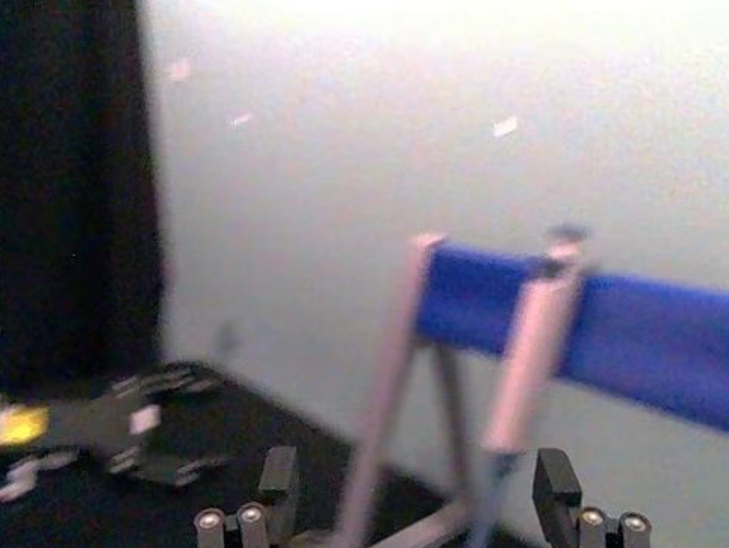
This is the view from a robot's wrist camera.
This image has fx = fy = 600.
### What's the camera depth reading for the spot at (141, 2)? Answer in millimetres.
about 962 mm

### What's the camera depth reading for the spot at (188, 226)? Answer in millimetres.
about 943 mm

### What's the camera depth reading for the spot at (324, 268)? Answer in millimetres.
about 707 mm

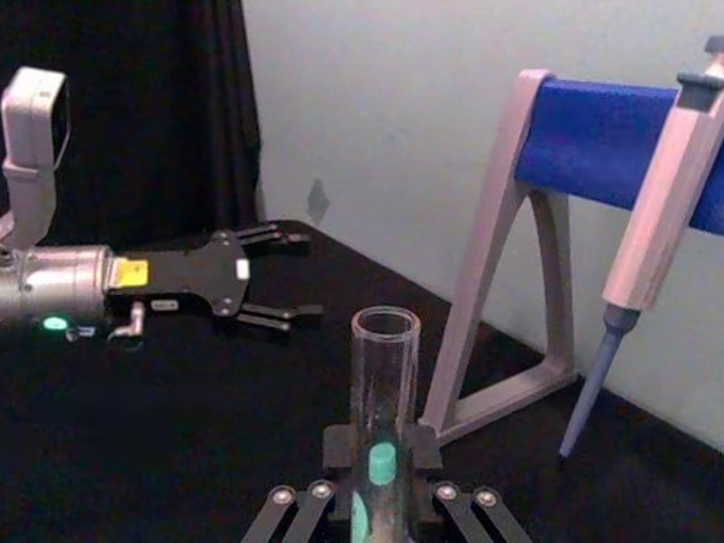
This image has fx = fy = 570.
### What's the camera depth reading for the spot at (167, 188)? Answer in millimetres.
about 985 mm

### What's the camera depth reading for the spot at (511, 484)? Answer in millimetres.
about 402 mm

### What's the camera depth reading for the spot at (501, 529)? Answer in millimetres.
about 127 mm

